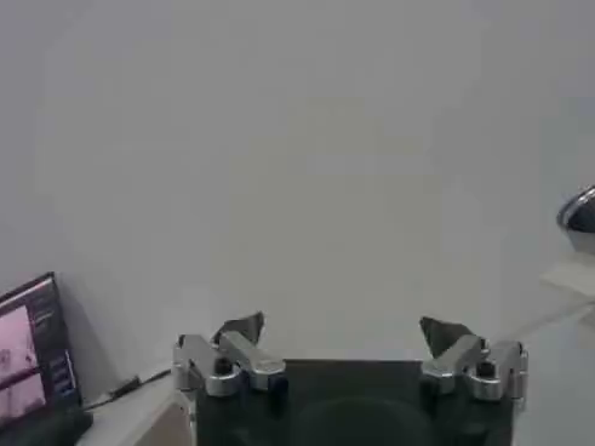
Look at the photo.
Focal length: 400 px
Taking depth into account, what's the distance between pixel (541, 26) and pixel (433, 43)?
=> 16.0 cm.
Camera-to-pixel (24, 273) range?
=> 75.9 cm.
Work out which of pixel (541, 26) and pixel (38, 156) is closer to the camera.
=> Pixel (541, 26).
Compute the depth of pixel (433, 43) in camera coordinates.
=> 59.5 cm.
